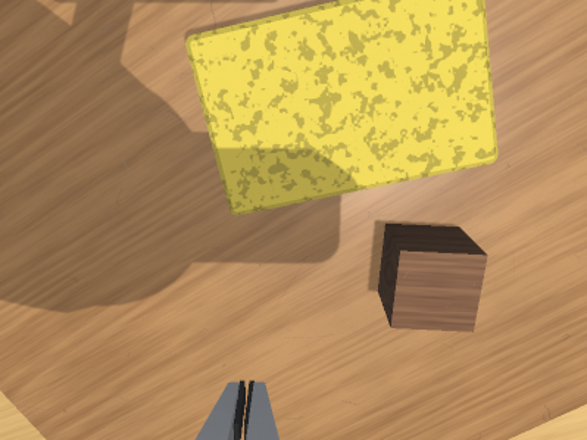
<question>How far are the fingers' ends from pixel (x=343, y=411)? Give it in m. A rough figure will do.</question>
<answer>0.14</answer>
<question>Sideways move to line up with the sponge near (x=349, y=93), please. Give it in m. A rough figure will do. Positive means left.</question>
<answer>-0.03</answer>
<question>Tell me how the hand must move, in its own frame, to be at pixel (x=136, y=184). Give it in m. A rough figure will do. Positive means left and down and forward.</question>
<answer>(0.06, -0.03, 0.10)</answer>
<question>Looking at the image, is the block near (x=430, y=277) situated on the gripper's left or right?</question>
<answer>right</answer>
